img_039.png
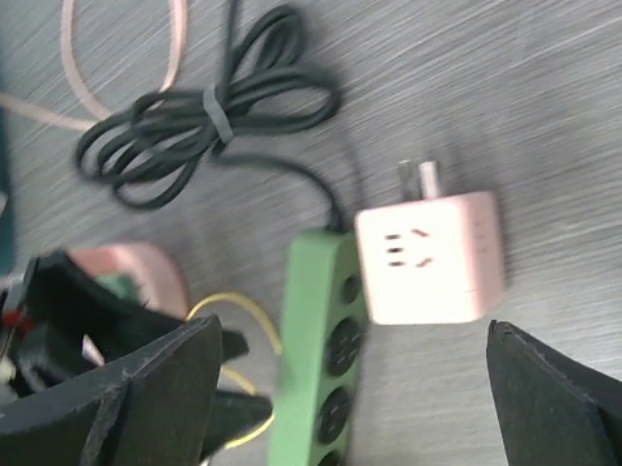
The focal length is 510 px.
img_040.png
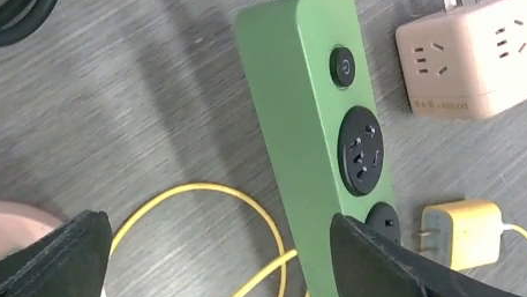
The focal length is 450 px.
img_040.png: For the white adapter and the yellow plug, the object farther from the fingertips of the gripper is the yellow plug.
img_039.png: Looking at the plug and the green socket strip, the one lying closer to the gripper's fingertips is the plug.
